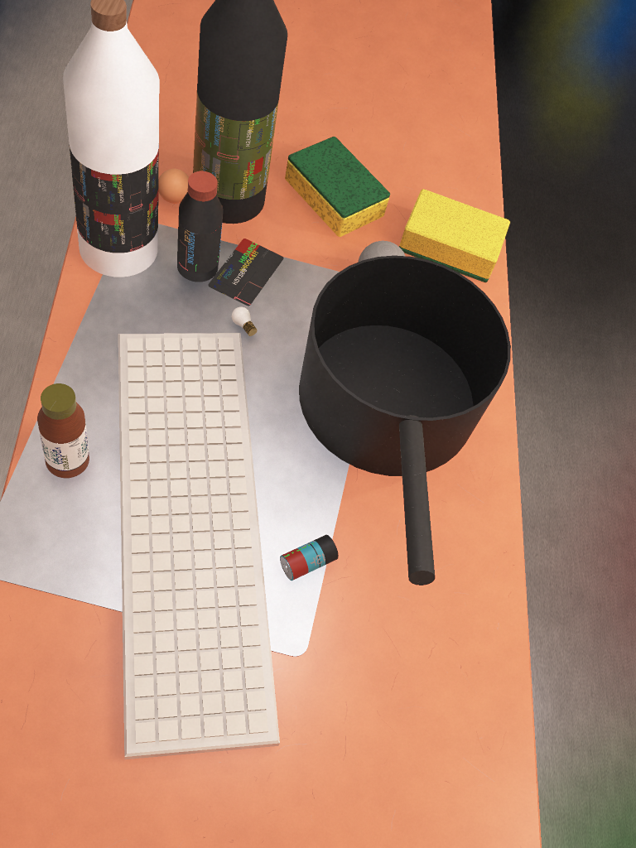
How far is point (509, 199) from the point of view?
7.404ft

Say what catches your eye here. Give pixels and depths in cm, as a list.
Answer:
- bulb [243,320]: 104.2 cm
- card [246,272]: 109.8 cm

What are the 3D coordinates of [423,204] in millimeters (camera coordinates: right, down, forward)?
(126, -261, 1143)

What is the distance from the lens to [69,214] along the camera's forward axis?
6.683ft

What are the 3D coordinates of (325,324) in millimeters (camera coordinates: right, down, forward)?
(7, -106, 1021)

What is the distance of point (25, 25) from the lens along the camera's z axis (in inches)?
91.59

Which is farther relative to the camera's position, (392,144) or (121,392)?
(392,144)

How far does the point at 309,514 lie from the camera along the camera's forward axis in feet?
3.114

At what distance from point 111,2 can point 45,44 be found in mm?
1640

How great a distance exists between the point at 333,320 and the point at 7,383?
0.973m

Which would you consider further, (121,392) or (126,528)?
(121,392)

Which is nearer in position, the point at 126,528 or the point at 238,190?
the point at 126,528

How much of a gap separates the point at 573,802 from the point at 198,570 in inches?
38.15

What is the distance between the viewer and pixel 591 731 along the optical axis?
161.5cm

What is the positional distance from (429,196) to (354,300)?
0.684ft

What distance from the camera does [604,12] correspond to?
2.710 metres

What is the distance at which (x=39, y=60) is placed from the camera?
7.443 feet

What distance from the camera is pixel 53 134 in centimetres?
215.1
